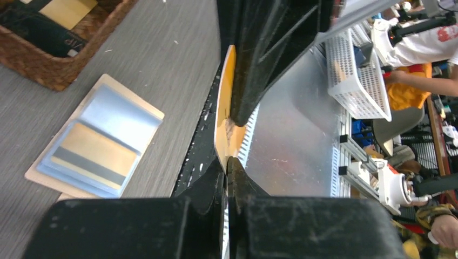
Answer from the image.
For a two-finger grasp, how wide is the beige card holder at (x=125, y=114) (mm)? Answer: 103
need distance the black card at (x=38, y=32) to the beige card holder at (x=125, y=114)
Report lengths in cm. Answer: 13.6
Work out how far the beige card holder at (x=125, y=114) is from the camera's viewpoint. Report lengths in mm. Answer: 326
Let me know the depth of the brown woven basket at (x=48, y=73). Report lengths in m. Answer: 0.253
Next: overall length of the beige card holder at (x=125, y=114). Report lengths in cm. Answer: 15.9
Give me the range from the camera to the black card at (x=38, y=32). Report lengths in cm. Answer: 27.6
